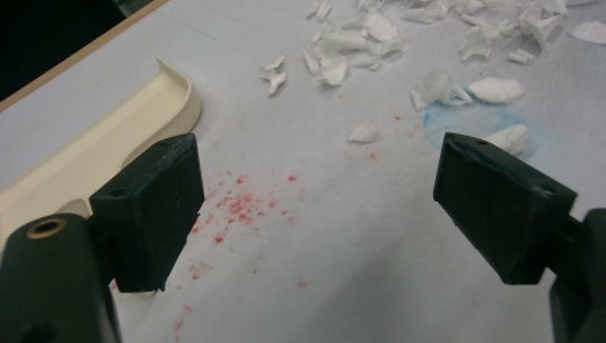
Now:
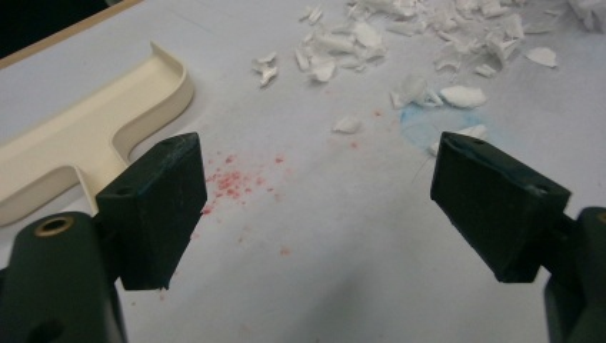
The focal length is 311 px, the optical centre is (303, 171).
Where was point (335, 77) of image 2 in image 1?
[348, 79]
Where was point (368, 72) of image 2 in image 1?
[384, 70]
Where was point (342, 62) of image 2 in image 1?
[354, 61]
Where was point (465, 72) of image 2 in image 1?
[496, 60]
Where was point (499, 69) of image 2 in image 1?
[538, 53]
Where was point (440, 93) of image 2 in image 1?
[468, 88]
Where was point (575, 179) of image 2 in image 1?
out of view
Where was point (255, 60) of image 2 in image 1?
[261, 68]
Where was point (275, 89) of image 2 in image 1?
[284, 97]
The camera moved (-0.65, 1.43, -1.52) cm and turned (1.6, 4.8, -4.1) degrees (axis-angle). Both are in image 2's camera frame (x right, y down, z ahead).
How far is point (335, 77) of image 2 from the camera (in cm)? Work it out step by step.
Match in image 1: (348, 79)
Lens distortion: small
Corrected for the turn = (348, 79) rotated by (-1.6, -4.8, 4.1) degrees = (327, 92)
Shift in y = 92 - 77 = 15 px
Pixels from centre = 92 - 171 = -79 px
Depth = (focal length * move down - pixels from centre * move ahead) / shift = (311 * 1.43 - (-79) * (-1.52)) / 15 = (444.73 - 120.08) / 15 = 324.65 / 15 = 21.6 cm
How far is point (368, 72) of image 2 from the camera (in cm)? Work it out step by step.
Match in image 1: (384, 70)
Lens distortion: small
Corrected for the turn = (384, 70) rotated by (-1.6, -4.8, 4.1) degrees = (363, 86)
Shift in y = 86 - 72 = 14 px
Pixels from centre = 86 - 171 = -85 px
Depth = (focal length * move down - pixels from centre * move ahead) / shift = (311 * 1.43 - (-85) * (-1.52)) / 14 = (444.73 - 129.2) / 14 = 315.53 / 14 = 22.5 cm
